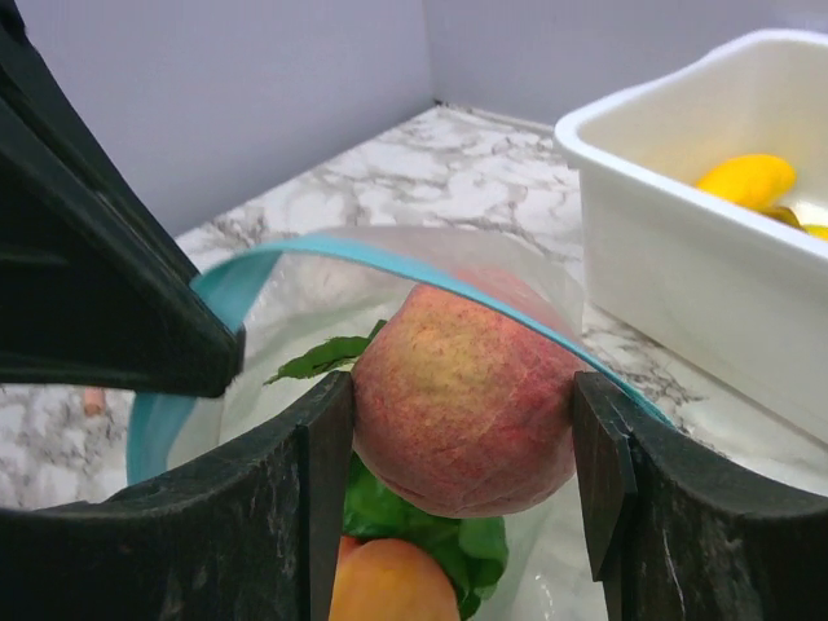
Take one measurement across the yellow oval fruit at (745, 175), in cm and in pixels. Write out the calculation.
Real size ≈ 7.0 cm
Opposite edges: (719, 165), (787, 192)
Size in pixels = √((787 − 719)² + (192 − 165)²) = 73 px
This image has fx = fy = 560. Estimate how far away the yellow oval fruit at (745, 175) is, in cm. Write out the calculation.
Depth = focal length × real size / size in pixels = 560 × 7.0 / 73 = 53.7 cm
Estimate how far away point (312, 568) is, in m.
0.10
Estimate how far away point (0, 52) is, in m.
0.10
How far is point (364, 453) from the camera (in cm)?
14.0
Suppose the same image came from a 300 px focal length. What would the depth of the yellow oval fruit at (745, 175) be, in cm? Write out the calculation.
Depth = focal length × real size / size in pixels = 300 × 7.0 / 73 = 28.8 cm
